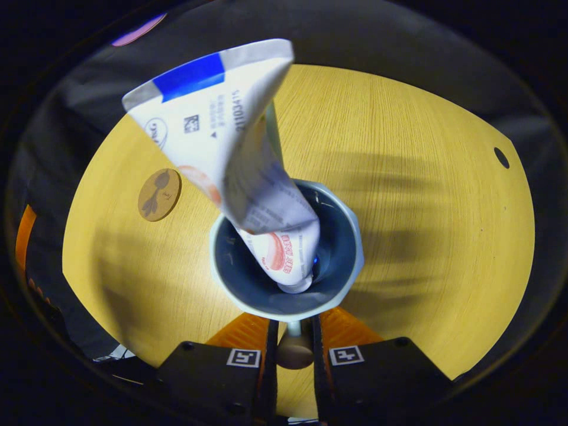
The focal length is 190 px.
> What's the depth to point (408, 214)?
roughly 187 mm
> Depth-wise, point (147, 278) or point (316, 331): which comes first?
point (316, 331)
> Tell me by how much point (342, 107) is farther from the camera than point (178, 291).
roughly 49 mm
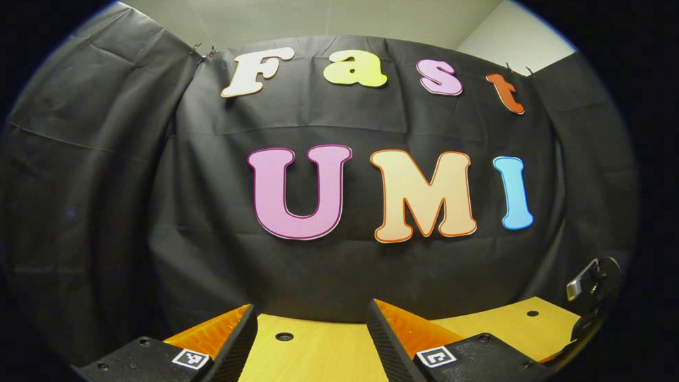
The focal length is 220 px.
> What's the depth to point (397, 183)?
roughly 603 mm
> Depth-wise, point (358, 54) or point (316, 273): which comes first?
point (316, 273)
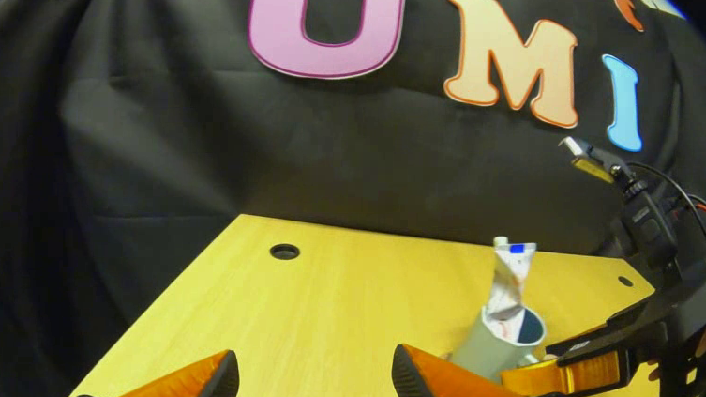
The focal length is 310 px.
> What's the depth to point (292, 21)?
roughly 457 mm
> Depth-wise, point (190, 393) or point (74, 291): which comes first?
point (190, 393)
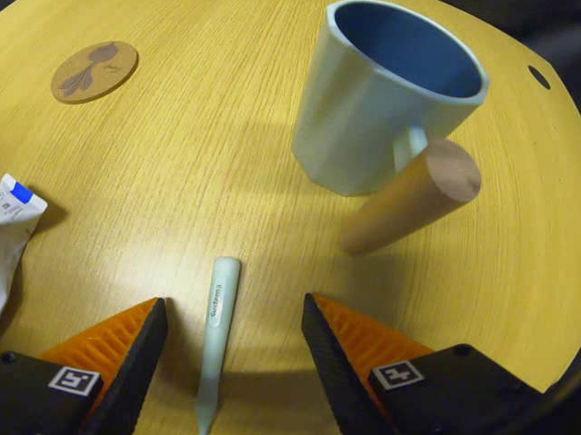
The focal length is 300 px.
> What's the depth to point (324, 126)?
roughly 138 mm
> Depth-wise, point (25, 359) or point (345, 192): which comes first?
point (25, 359)
